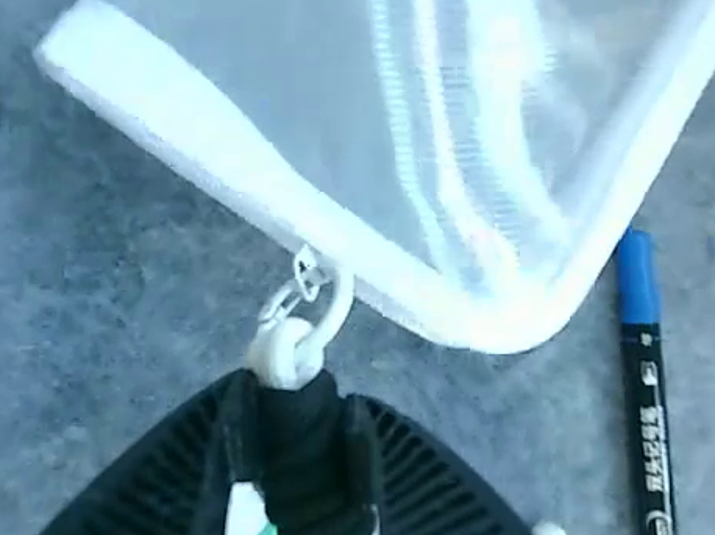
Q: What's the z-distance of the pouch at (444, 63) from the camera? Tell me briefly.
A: The range from the camera to the pouch at (444, 63) is 7.2 in.
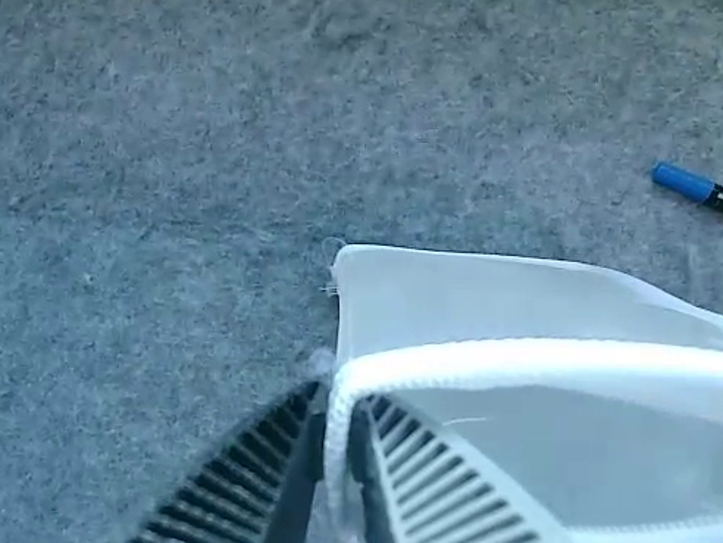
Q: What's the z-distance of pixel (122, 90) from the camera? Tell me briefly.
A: The range from the camera to pixel (122, 90) is 13.0 in.
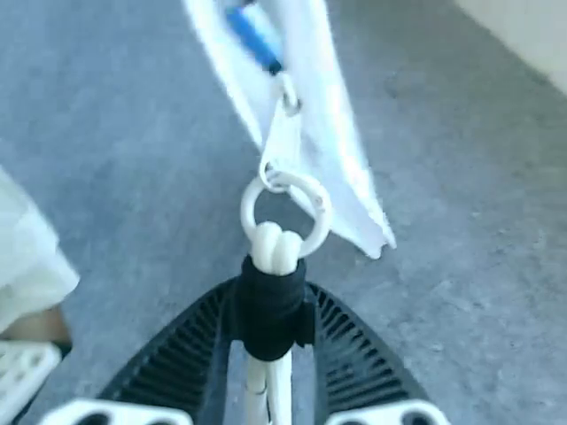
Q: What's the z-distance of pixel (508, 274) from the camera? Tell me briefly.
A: The range from the camera to pixel (508, 274) is 11.2 in.
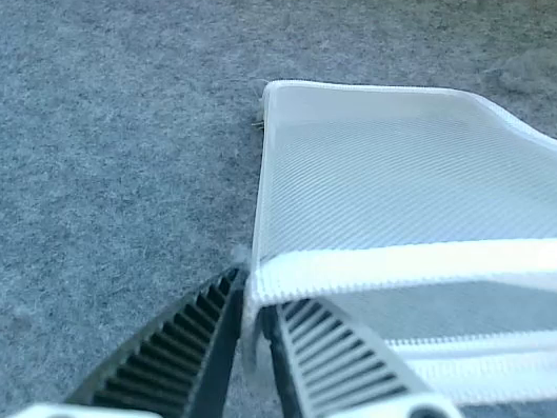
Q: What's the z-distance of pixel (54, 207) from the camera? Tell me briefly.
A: The range from the camera to pixel (54, 207) is 10.0 in.
